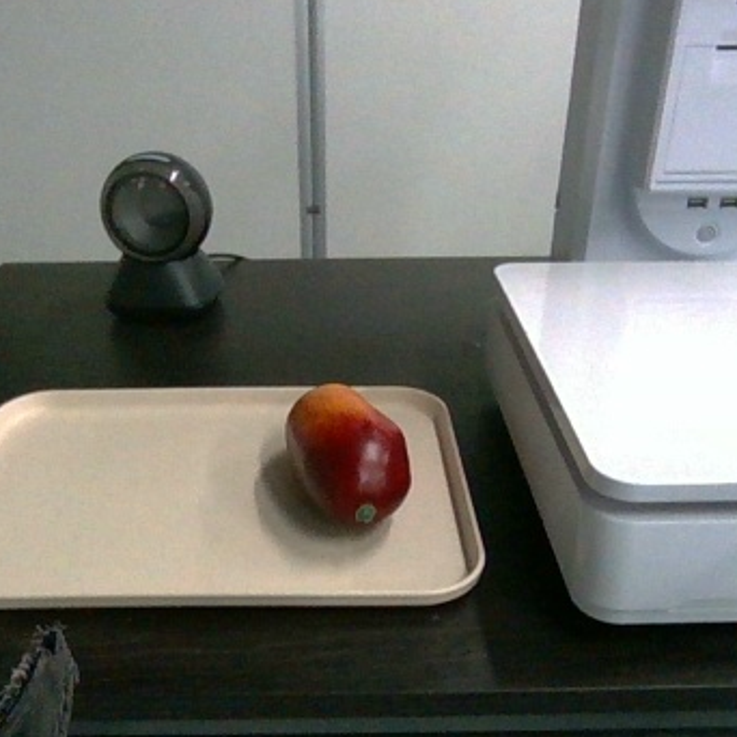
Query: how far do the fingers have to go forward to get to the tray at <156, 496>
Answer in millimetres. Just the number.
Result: 352
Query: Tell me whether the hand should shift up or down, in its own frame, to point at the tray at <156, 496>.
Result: down
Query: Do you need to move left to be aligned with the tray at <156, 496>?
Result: Yes
